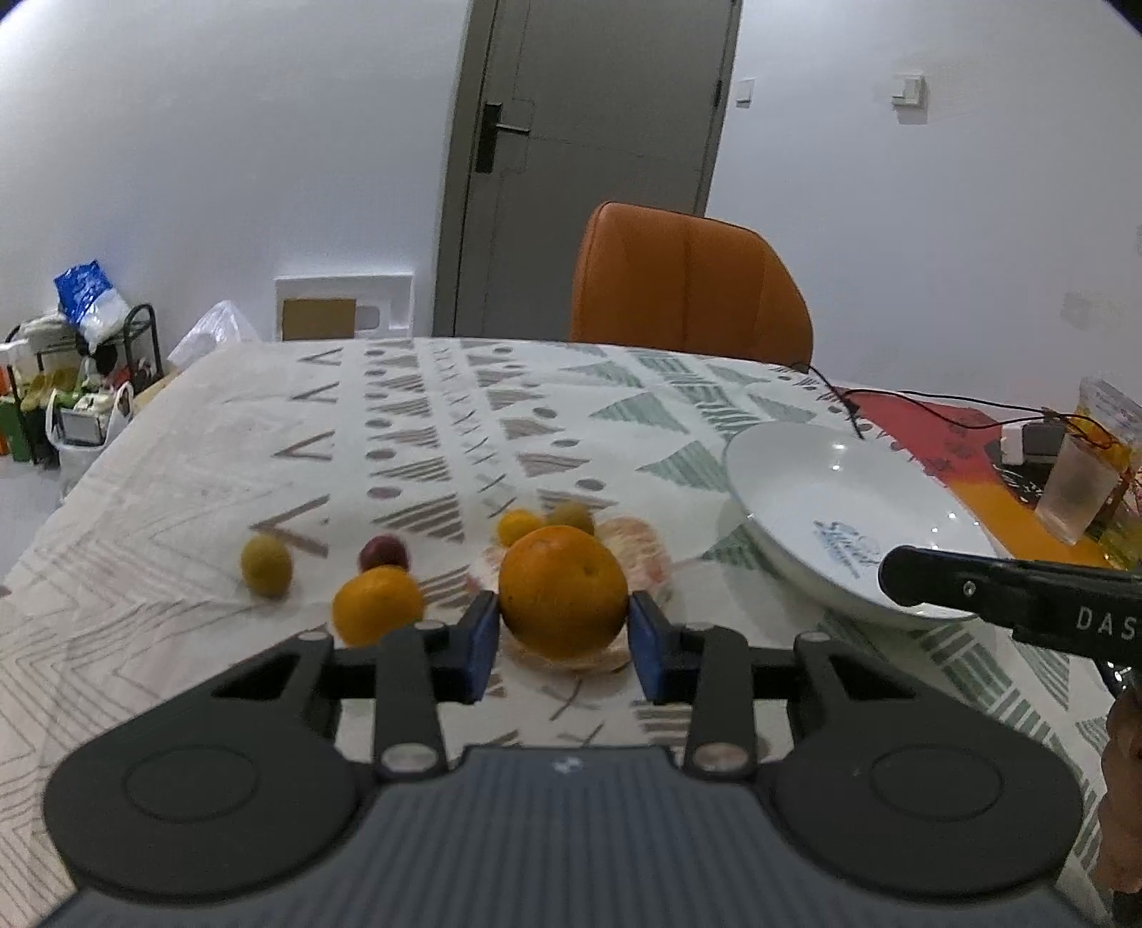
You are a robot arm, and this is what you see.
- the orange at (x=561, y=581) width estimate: 3.3 centimetres
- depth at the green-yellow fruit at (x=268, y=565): 20.9 centimetres
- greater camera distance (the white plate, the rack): the rack
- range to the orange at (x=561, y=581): 13.1 centimetres
